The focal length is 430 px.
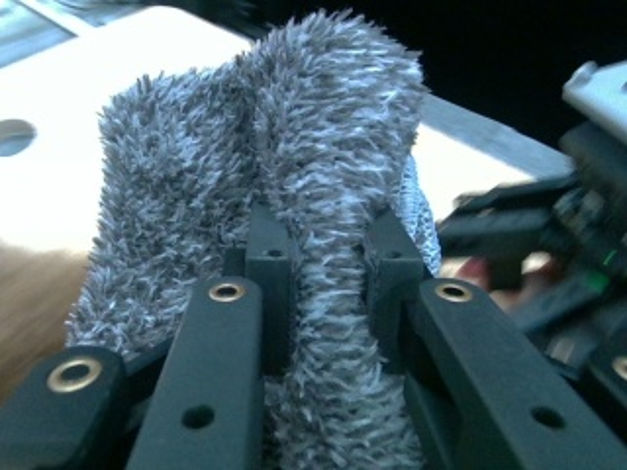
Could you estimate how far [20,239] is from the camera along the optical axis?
0.267m

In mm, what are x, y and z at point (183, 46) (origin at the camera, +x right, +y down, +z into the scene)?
(-135, -195, 431)

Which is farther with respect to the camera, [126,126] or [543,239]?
[543,239]

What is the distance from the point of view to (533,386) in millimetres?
55

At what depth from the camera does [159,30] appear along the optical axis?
44.5cm

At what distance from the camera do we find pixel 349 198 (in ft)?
0.309

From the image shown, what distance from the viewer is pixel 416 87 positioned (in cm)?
10.4

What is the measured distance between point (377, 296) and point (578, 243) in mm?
133

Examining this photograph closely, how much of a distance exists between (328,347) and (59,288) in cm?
23.0

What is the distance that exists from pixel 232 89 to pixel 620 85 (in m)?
0.154

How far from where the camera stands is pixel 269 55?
0.108m

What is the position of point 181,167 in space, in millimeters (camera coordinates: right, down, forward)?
(-35, -18, 110)

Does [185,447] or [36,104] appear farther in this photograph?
[36,104]

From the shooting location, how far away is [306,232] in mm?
92

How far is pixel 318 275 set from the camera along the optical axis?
8.9 centimetres

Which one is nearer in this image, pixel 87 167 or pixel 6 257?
pixel 6 257

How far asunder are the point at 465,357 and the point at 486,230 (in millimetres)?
155

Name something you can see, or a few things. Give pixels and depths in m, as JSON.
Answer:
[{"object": "grey fluffy cloth", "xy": [304, 147], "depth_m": 0.096}]
